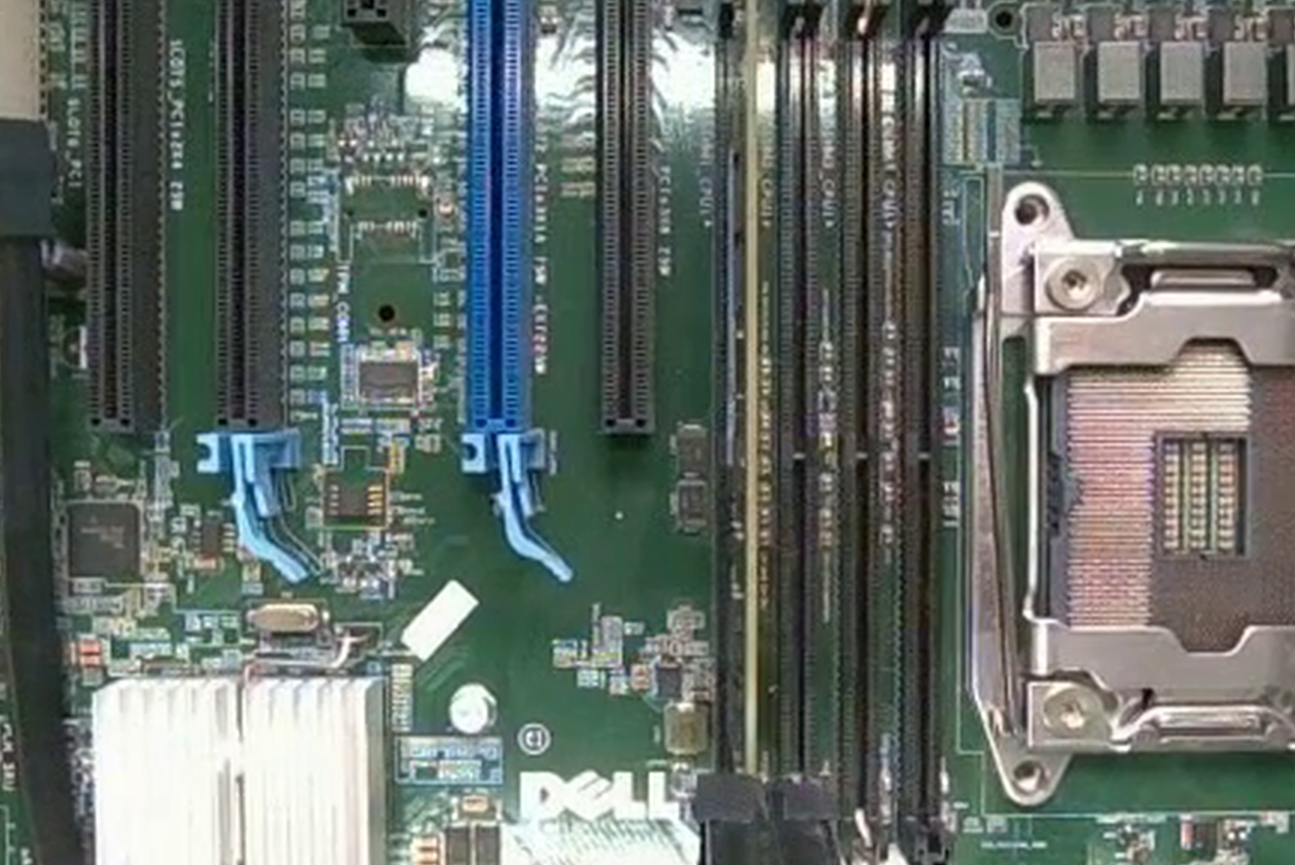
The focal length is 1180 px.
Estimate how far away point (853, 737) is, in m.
0.193
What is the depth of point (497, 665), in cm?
19.4
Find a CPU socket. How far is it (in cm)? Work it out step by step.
Pixel: (1197, 471)
Edge pixels: (1196, 248), (1201, 751)
Size in the image = sqrt((1201 - 1196)^2 + (751 - 248)^2) = 503 px
Real size ≈ 8.2 cm
Depth = focal length * real size / size in the image = 1180 * 8.2 / 503 = 19.2 cm
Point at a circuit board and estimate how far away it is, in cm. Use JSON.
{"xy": [581, 645], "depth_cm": 19.4}
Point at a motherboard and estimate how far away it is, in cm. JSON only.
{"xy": [734, 249], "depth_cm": 19.1}
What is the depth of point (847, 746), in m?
0.192
